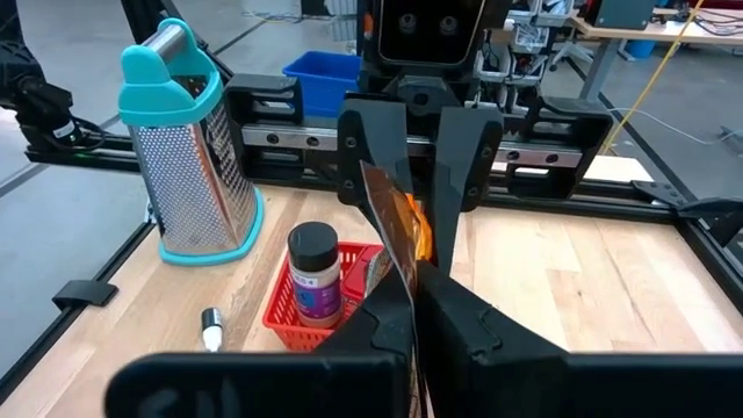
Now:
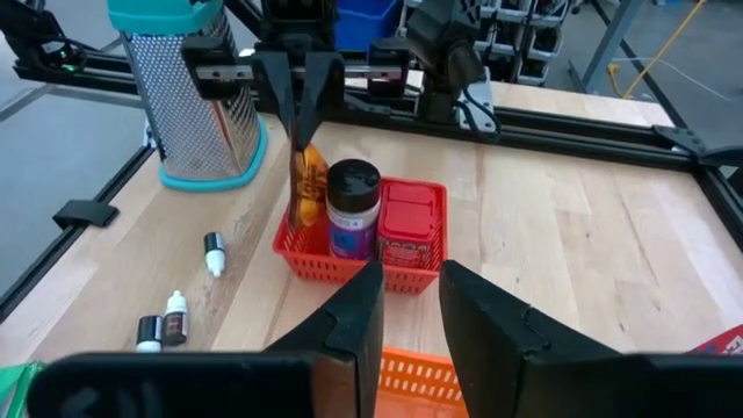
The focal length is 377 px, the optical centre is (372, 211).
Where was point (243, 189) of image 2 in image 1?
[240, 262]
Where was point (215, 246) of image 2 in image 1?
[212, 322]
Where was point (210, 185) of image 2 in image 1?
[208, 259]
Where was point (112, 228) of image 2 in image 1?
[110, 307]
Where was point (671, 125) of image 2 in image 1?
[649, 180]
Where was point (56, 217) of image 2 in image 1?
[55, 299]
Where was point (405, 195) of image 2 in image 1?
hidden
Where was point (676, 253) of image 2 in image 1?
[668, 308]
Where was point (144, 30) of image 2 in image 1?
[150, 124]
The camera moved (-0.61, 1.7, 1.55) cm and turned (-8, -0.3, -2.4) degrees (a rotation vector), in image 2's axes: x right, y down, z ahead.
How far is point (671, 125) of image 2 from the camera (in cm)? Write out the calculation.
Same point in image 1: (649, 180)
Lens distortion: small
Corrected for the turn = (649, 180) rotated by (8, 0.3, 2.4) degrees = (660, 138)
Parallax in y = 138 − 125 = 13 px
Pixels from centre = 138 − 211 = -73 px
Depth = (focal length × move down − pixels from centre × move ahead) / parallax = (377 × 1.7 − (-73) × 1.55) / 13 = (640.9 − (-113.15)) / 13 = 754.05 / 13 = 58.0 cm
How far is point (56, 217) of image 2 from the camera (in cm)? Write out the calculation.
Same point in image 1: (55, 299)
Lens distortion: small
Corrected for the turn = (55, 299) rotated by (8, 0.3, 2.4) degrees = (62, 232)
Parallax in y = 232 − 217 = 15 px
Pixels from centre = 232 − 211 = 21 px
Depth = (focal length × move down − pixels from centre × move ahead) / parallax = (377 × 1.7 − 21 × 1.55) / 15 = (640.9 − 32.55) / 15 = 608.35 / 15 = 40.6 cm
